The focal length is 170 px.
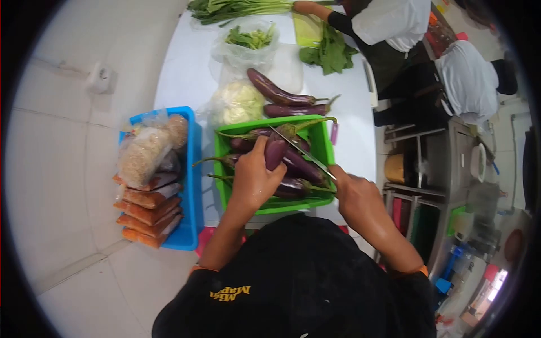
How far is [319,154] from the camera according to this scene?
47.0 centimetres

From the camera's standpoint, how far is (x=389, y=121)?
55.21 inches

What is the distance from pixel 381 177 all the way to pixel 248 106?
1475 millimetres

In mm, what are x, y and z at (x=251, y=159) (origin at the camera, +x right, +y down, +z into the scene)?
(-36, -20, 307)

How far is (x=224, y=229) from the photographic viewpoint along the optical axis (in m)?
0.31

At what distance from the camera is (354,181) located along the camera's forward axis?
266 mm

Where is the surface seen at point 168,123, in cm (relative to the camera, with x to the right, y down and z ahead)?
(-26.2, -11.9, 37.3)

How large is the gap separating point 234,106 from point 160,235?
1.355ft

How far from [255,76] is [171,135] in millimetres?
296

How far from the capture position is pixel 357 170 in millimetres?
525

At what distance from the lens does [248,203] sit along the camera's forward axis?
29.9 centimetres

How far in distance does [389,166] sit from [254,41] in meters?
1.48

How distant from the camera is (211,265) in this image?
1.042 ft

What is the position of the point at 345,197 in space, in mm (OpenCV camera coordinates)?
(121, 45, 269)

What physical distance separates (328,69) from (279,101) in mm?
249

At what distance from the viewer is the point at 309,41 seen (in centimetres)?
51.9

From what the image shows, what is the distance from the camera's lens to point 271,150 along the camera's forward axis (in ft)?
1.01

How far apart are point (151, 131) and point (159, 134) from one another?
0.03 meters
